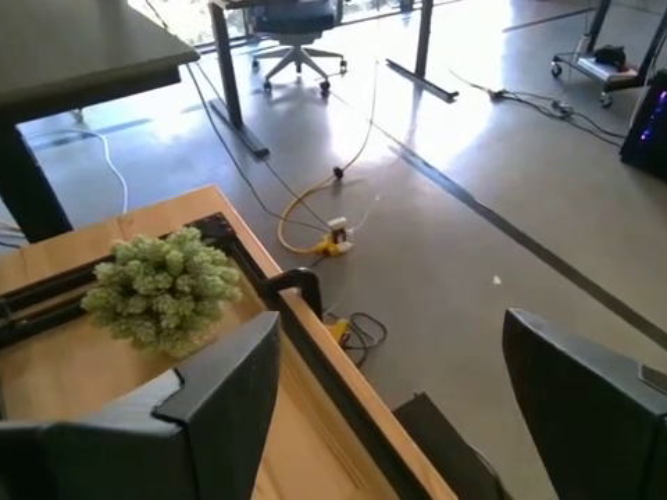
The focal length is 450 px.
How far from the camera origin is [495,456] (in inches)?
51.15

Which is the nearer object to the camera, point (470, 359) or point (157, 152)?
point (470, 359)

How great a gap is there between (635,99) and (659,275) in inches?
69.73

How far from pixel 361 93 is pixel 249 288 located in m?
2.718

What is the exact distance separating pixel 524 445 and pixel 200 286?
4.034 ft

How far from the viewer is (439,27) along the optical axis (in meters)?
4.013

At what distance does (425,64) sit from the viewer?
3.161m

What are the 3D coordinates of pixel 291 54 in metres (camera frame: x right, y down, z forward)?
(-0.295, -1.374, 3.187)

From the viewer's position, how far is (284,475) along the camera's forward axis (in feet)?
1.462

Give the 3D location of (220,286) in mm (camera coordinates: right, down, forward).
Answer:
(-121, 39, 490)

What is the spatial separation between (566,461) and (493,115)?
3.049 m

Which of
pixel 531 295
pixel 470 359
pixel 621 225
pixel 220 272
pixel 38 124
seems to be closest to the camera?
pixel 220 272

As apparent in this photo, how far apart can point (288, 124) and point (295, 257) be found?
3.855 feet

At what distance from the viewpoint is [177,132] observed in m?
2.713

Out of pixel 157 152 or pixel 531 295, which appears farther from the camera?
pixel 157 152

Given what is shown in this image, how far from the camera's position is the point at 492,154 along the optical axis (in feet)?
8.177

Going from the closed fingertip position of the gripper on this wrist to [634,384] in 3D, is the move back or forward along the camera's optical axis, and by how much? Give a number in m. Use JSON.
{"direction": "back", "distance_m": 0.042}

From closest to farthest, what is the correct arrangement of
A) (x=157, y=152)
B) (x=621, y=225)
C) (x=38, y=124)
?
(x=621, y=225) < (x=157, y=152) < (x=38, y=124)

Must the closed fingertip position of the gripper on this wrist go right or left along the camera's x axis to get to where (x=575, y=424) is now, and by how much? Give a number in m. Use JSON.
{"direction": "right", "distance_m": 0.026}

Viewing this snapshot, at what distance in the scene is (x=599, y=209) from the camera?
211.7 centimetres

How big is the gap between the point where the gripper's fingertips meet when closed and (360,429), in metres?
0.400

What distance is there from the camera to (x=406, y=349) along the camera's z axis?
5.179ft

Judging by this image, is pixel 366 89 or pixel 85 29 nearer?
pixel 85 29

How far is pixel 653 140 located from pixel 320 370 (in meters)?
2.517

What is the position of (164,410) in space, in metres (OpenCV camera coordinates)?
(-0.023, 0.022, 0.062)

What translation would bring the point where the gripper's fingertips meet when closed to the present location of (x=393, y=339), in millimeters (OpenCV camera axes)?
(202, 302, 1501)

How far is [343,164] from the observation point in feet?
8.014
